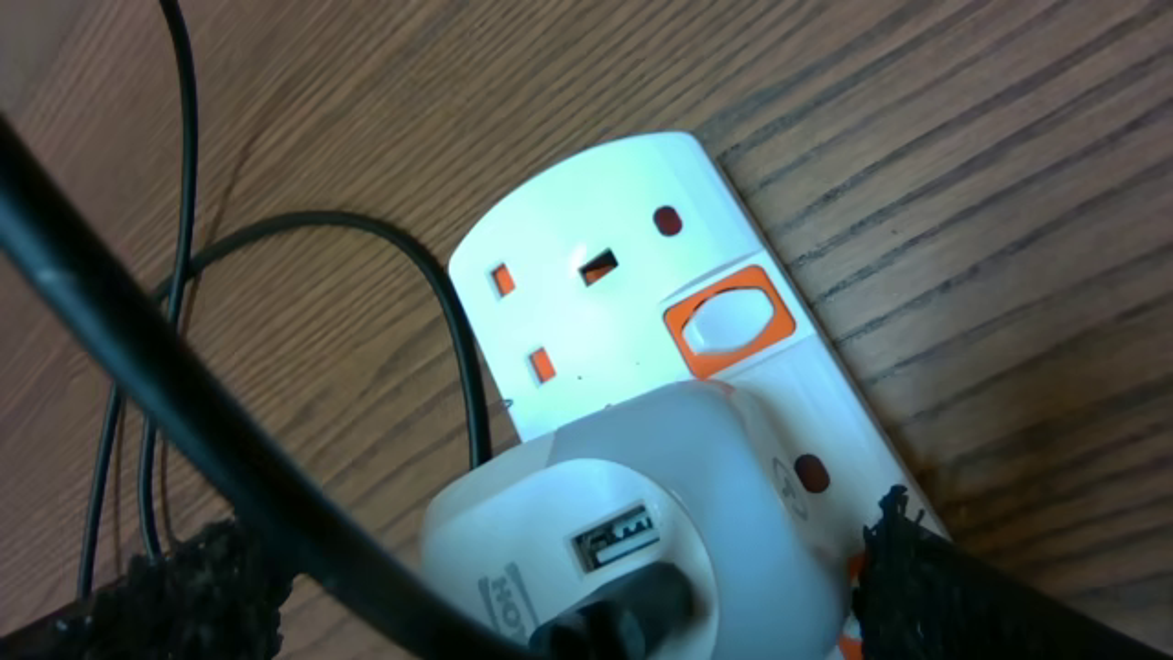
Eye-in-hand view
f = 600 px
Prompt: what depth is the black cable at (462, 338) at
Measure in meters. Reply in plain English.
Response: Around 0.173 metres.

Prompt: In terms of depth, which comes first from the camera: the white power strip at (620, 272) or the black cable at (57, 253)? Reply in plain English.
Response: It looks like the black cable is nearer.

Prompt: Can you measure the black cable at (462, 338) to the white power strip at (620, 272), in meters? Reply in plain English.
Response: Best guess: 0.066 metres.

